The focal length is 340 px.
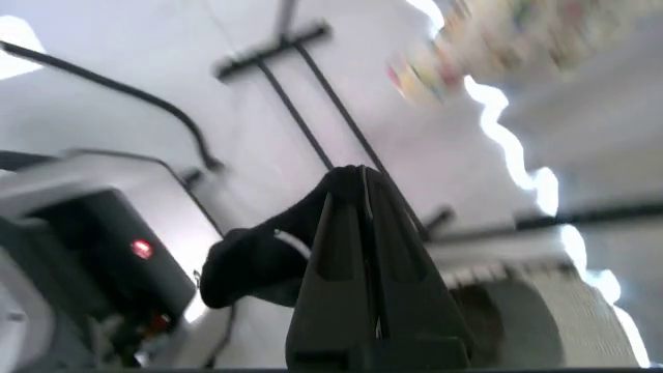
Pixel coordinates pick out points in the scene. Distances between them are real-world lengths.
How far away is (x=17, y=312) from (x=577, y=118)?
44.25 inches

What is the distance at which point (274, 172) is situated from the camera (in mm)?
950

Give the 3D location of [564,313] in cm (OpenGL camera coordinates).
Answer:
(50.8, -27.7, -71.6)

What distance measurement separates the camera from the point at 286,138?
0.975 metres

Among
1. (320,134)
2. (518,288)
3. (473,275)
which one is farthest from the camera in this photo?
(320,134)

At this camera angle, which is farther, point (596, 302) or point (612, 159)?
point (612, 159)

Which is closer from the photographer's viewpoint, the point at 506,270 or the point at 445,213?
the point at 506,270

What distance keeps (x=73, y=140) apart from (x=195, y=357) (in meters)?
0.619

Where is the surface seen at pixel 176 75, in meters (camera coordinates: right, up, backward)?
(-0.425, 0.308, -0.918)

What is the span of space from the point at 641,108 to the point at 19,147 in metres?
1.442

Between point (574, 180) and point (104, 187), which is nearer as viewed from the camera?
point (104, 187)

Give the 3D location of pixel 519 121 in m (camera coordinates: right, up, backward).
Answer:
(0.561, 0.191, -0.983)

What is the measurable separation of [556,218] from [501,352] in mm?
511

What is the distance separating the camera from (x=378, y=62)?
1.105 m

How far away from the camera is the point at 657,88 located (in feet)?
2.343

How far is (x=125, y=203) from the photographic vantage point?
604mm

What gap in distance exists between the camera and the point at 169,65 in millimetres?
917

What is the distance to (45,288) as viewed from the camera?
32.6 cm

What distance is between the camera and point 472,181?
3.652 ft

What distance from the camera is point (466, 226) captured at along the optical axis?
1.074m

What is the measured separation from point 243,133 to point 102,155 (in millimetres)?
389

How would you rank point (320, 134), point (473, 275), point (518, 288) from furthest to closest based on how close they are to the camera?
point (320, 134), point (518, 288), point (473, 275)

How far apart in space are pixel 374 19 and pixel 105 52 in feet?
2.687
